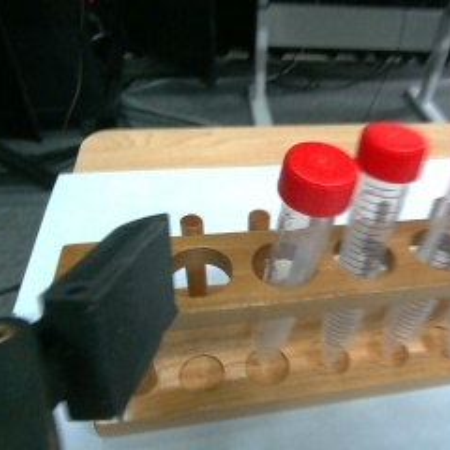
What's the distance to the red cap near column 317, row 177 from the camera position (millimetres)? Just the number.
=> 105
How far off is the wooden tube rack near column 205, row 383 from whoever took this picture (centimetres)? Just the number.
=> 18.3
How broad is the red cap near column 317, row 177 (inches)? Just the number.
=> 0.8
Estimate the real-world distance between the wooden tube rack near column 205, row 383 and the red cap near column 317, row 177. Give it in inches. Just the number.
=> 4.8
